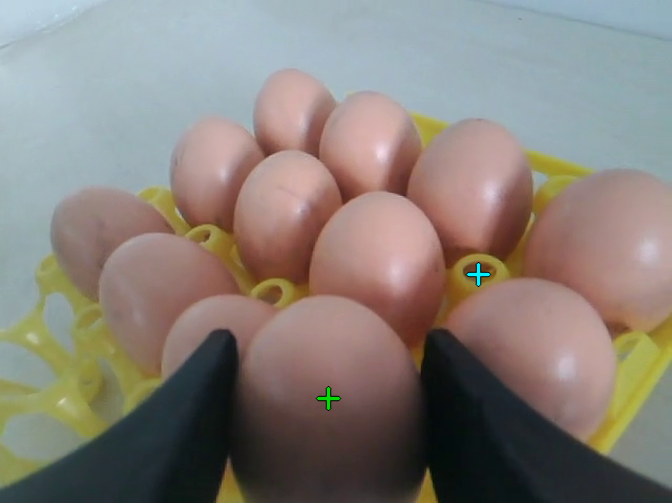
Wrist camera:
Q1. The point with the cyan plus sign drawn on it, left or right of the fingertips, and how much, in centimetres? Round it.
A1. Right 5 centimetres.

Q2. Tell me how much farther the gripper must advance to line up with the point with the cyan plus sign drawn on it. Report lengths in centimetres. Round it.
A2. 5 centimetres.

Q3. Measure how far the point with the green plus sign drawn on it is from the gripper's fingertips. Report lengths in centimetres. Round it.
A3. 3 centimetres.

